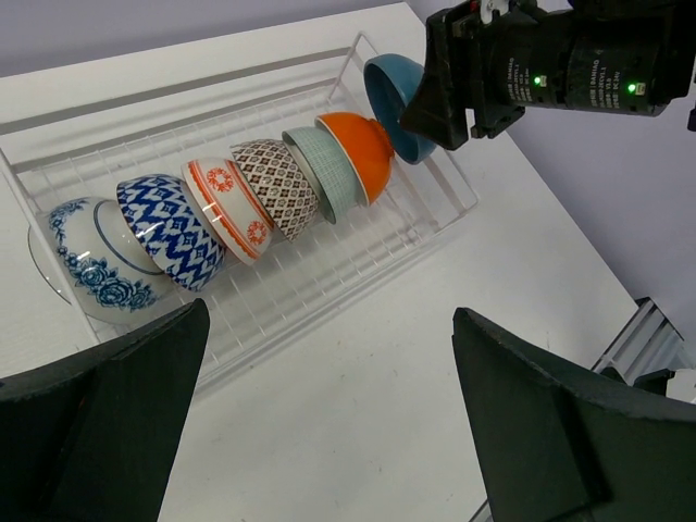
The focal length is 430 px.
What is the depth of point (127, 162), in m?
0.484
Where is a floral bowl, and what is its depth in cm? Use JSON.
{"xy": [92, 266], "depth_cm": 31.2}
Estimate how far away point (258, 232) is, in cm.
38.6
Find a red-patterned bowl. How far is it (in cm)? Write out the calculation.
Pixel: (226, 208)
Edges: (200, 159), (261, 254)
Size in pixels = √((261 − 200)² + (254 − 159)²) = 113 px
Real size ≈ 10.1 cm
Depth = focal length × real size ÷ size in pixels = 430 × 10.1 ÷ 113 = 38.4 cm
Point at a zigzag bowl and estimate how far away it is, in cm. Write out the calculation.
Pixel: (163, 223)
Edges: (139, 178), (206, 283)
Size in pixels = √((206 − 139)² + (283 − 178)²) = 125 px
Real size ≈ 10.3 cm
Depth = focal length × real size ÷ size in pixels = 430 × 10.3 ÷ 125 = 35.4 cm
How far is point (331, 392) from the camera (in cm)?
47.6
